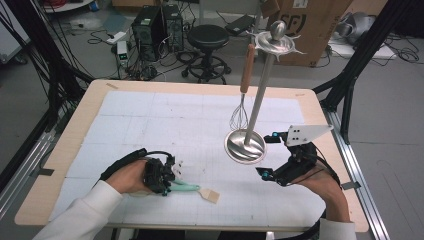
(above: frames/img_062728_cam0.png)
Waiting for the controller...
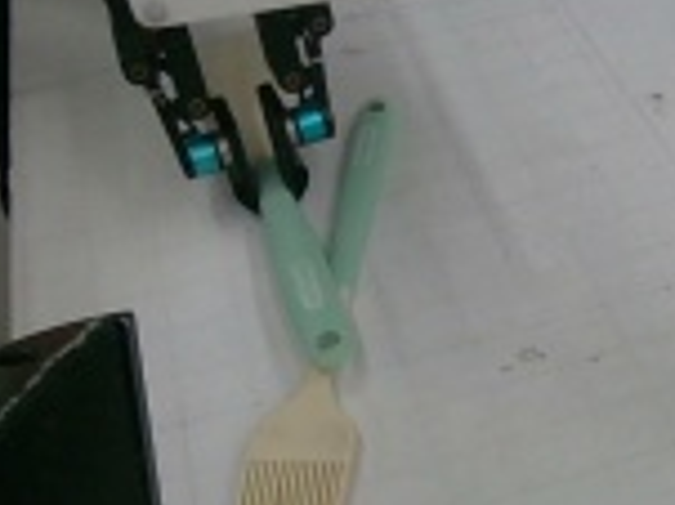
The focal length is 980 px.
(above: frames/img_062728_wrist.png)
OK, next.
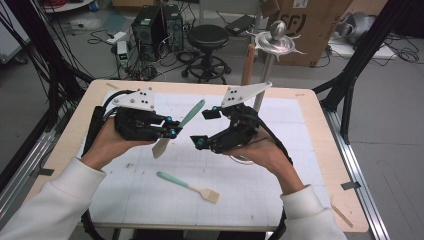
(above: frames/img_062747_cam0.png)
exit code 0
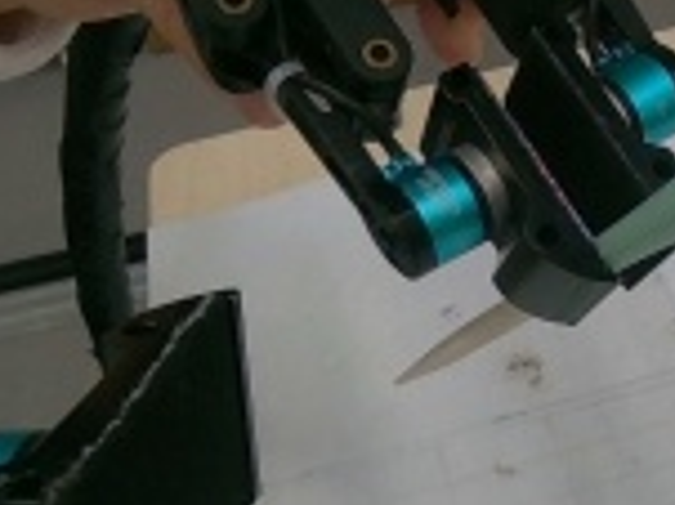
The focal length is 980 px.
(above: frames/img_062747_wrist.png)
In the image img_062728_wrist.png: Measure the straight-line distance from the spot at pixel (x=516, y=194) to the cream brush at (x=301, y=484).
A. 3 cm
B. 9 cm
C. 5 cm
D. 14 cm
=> D.
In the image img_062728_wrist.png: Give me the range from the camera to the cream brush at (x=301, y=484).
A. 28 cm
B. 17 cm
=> A.
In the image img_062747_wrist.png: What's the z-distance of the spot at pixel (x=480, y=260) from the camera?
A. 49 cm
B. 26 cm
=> A.
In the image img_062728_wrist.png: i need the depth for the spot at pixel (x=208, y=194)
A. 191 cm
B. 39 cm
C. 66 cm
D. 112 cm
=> B.
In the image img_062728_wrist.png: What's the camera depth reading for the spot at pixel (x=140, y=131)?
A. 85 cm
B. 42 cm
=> B.
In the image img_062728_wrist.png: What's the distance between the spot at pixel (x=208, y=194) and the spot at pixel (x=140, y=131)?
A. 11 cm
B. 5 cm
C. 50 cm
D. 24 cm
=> B.
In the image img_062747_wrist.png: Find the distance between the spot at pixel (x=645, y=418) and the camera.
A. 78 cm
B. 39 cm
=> B.
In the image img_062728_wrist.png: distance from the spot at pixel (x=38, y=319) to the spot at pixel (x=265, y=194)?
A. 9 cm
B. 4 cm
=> A.
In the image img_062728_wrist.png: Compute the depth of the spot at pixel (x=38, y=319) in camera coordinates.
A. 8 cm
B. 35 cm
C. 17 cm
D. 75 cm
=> B.
